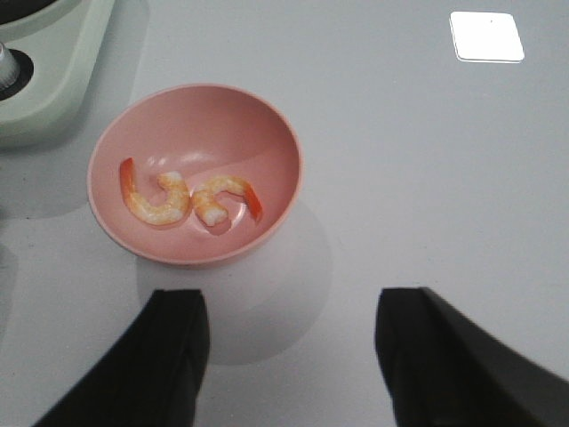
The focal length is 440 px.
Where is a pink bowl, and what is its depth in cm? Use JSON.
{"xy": [200, 131], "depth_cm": 32.7}
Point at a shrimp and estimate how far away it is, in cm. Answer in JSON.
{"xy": [164, 213], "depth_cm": 30.9}
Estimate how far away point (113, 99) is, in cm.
37.9
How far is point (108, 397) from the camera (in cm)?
7.6
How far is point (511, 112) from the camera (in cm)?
37.8
